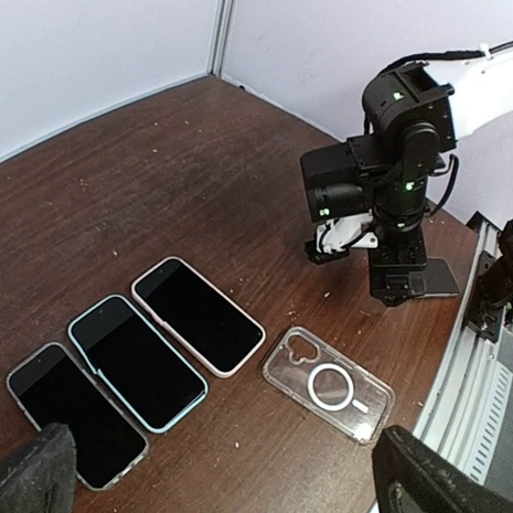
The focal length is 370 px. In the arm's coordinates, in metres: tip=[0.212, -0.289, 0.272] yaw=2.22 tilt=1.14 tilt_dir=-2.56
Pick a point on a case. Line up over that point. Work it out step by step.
Case: pixel (333, 386)
Spot straight below the gripper: (182, 503)
Offset right in the picture ≈ 0.161 m
Offset up in the picture ≈ 0.125 m
Picture right, in the arm's axes = (cos(yaw), sin(yaw)) = (cos(2.22), sin(2.22)) = (-0.605, 0.797)
Picture up, in the arm's axes = (-sin(yaw), cos(yaw)) = (-0.797, -0.605)
Move = offset right × picture right + offset up × picture up = 0.161 × (-0.605, 0.797) + 0.125 × (-0.797, -0.605) = (-0.197, 0.053) m
Target = tip + move = (0.212, -0.289) + (-0.197, 0.053) = (0.015, -0.236) m
Distance to move = √((-0.197)² + 0.053²) = 0.204 m
Lined up before the move (within 0.02 m)? 0.204 ≥ 0.02, so no
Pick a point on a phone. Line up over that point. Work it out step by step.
Phone: pixel (181, 300)
Spot straight below the gripper: (182, 503)
Offset right in the picture ≈ -0.014 m
Offset up in the picture ≈ 0.215 m
Picture right, in the arm's axes = (cos(yaw), sin(yaw)) = (cos(2.22), sin(2.22)) = (-0.605, 0.797)
Picture up, in the arm's axes = (-sin(yaw), cos(yaw)) = (-0.797, -0.605)
Move = offset right × picture right + offset up × picture up = -0.014 × (-0.605, 0.797) + 0.215 × (-0.797, -0.605) = (-0.163, -0.141) m
Target = tip + move = (0.212, -0.289) + (-0.163, -0.141) = (0.049, -0.430) m
Distance to move = √((-0.163)² + (-0.141)²) = 0.216 m
Lined up before the move (within 0.02 m)? 0.216 ≥ 0.02, so no
